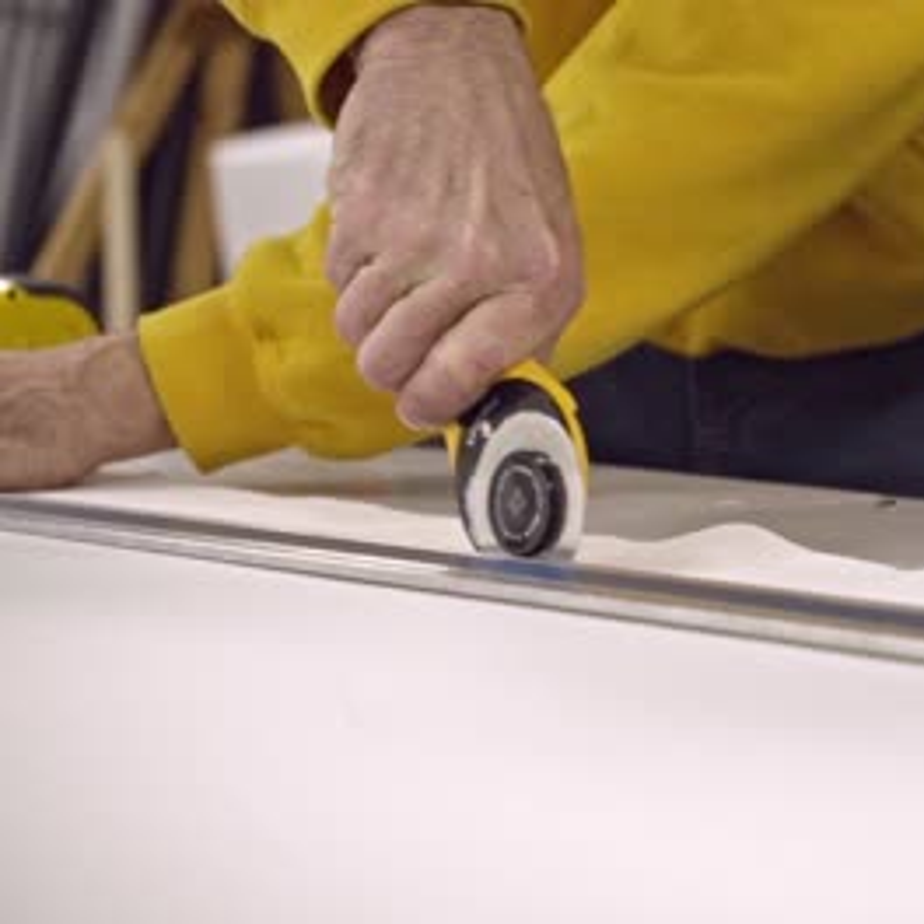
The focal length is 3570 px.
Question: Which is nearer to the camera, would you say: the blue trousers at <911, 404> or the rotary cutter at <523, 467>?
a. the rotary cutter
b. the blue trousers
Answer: a

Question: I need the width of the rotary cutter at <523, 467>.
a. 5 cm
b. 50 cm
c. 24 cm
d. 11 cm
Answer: a

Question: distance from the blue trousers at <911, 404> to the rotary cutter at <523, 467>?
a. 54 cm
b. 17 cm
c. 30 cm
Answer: a

